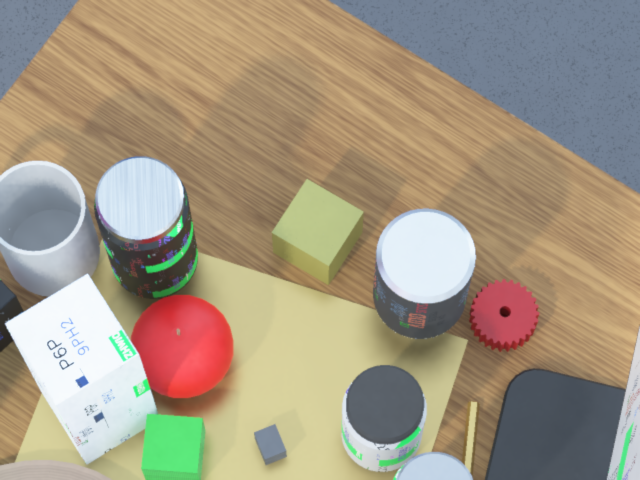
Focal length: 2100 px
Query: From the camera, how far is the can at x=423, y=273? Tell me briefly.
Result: Close to 1.6 m.
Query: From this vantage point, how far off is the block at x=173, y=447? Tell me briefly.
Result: 1.6 m.
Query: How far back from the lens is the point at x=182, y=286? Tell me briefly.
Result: Close to 1.7 m.
